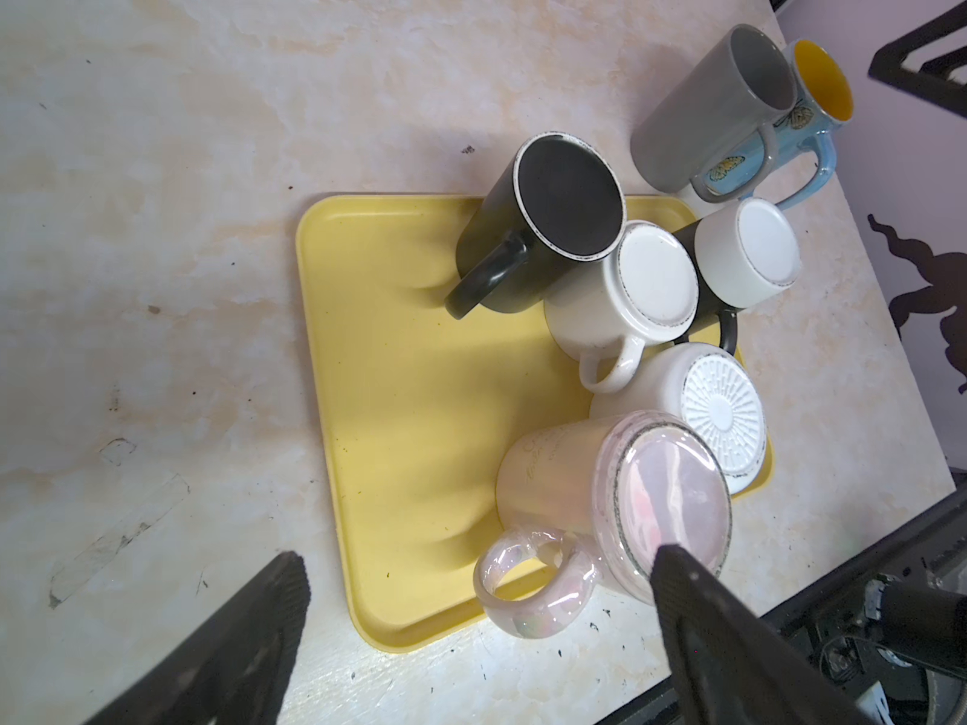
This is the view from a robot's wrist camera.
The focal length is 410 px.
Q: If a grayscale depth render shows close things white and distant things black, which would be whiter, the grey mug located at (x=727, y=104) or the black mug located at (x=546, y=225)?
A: the black mug
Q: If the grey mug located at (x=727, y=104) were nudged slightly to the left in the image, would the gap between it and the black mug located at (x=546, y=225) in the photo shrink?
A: yes
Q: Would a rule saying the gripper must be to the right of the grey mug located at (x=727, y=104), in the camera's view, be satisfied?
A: no
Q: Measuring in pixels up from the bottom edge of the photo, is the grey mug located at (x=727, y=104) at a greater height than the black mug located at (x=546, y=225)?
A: yes
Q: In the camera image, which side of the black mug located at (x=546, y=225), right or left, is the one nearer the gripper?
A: left
